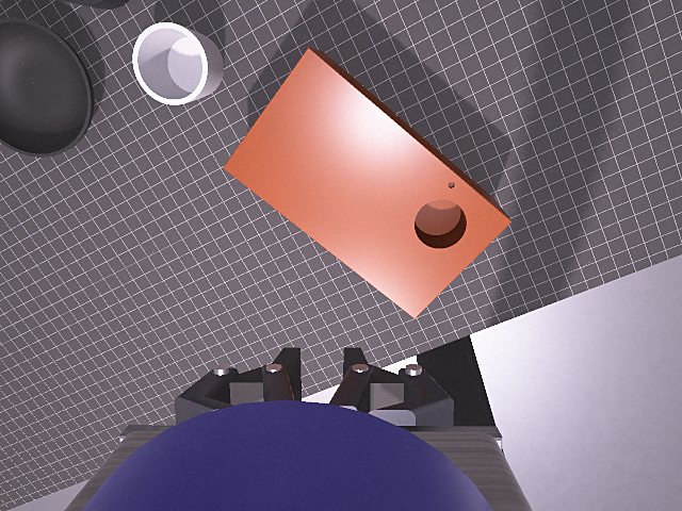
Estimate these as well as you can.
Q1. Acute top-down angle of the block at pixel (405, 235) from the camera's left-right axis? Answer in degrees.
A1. 39 degrees.

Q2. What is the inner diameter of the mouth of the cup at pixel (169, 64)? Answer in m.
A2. 0.05 m.

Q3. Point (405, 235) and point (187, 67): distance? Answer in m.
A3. 0.24 m.

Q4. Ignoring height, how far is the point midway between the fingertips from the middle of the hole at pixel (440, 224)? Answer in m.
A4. 0.06 m.

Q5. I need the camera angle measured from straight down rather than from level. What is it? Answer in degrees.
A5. 21 degrees.

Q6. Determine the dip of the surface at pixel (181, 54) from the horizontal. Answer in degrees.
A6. 0 degrees.

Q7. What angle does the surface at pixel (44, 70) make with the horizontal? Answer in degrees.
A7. 0 degrees.

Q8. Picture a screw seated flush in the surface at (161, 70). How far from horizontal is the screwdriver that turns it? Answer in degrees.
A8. 5 degrees.

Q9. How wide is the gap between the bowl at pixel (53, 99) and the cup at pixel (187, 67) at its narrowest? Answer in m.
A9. 0.05 m.

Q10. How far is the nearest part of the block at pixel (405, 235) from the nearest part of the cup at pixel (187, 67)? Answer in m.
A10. 0.05 m.

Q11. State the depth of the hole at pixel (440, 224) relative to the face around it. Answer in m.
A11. 0.03 m.

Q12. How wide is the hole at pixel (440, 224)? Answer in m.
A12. 0.04 m.

